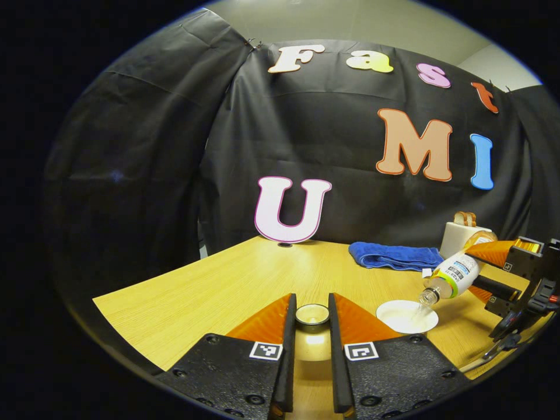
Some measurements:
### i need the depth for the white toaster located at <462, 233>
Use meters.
0.381 meters

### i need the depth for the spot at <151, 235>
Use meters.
0.583 meters

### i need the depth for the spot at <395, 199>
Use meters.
0.621 meters

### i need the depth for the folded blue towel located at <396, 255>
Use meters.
0.482 meters

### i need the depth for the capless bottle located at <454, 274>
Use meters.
0.133 meters

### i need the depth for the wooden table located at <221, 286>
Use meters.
0.328 meters

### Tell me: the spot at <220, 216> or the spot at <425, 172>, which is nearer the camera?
the spot at <425, 172>

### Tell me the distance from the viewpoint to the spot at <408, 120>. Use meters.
0.544 meters

